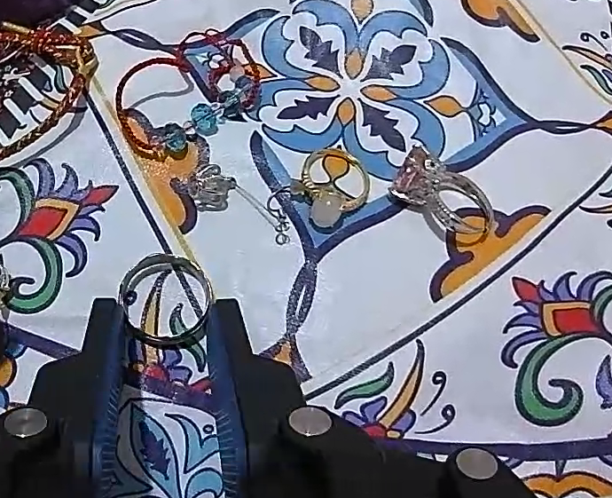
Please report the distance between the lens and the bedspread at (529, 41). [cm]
~16.9 cm
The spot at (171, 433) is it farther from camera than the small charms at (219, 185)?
no
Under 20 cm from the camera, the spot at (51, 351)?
yes
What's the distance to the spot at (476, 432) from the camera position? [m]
~0.113 m
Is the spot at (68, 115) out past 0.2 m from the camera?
no
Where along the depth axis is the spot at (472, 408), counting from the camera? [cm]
~11.7 cm
